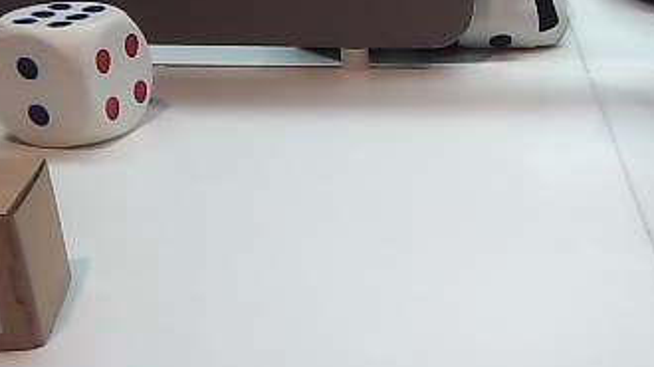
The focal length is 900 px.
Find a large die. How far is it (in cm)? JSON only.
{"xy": [68, 66], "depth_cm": 57.9}
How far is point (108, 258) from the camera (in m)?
0.48
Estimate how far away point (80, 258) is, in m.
0.47
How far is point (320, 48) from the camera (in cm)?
80.5
